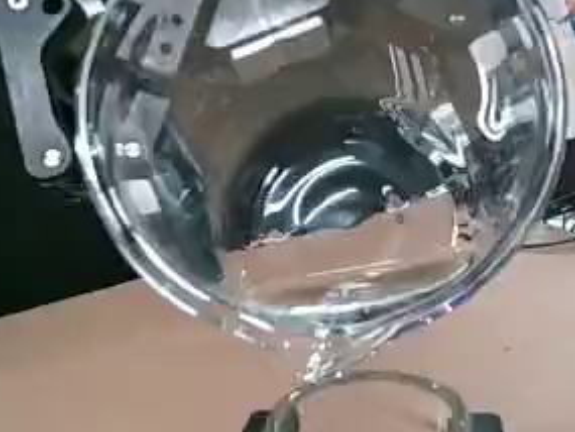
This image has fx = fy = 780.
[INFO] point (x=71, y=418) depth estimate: 0.808 m
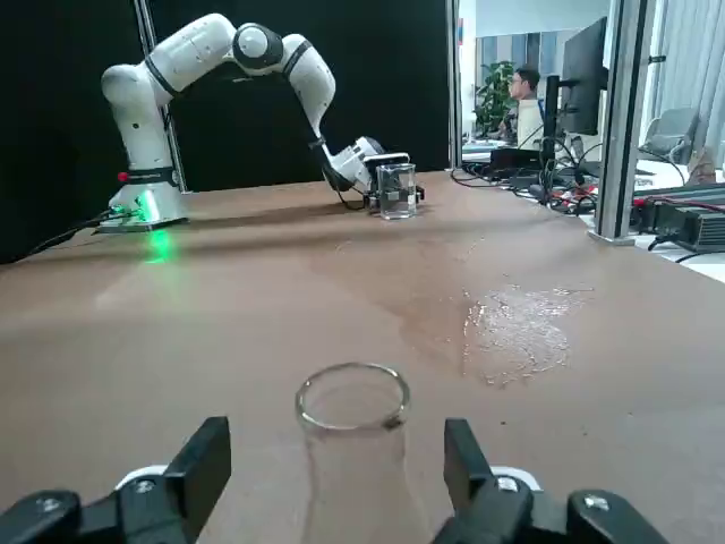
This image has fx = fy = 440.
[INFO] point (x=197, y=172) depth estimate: 1.818 m
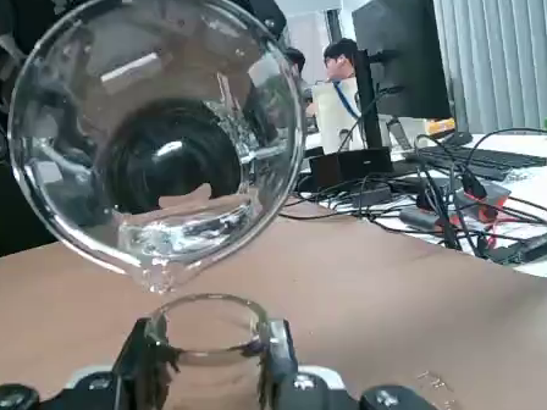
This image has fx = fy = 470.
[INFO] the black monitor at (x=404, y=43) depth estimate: 1.130 m
